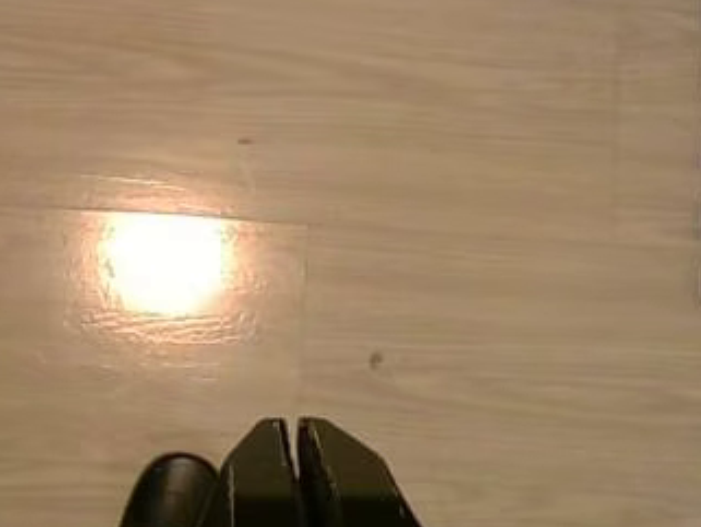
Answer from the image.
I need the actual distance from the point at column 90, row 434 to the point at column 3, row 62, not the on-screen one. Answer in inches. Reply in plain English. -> I get 11.0 inches.
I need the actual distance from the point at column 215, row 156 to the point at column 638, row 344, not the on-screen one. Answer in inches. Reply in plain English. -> I get 13.8 inches.
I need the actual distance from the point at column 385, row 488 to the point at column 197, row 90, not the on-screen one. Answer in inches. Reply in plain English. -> I get 23.8 inches.
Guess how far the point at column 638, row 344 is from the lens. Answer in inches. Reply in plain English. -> The depth is 27.9 inches.
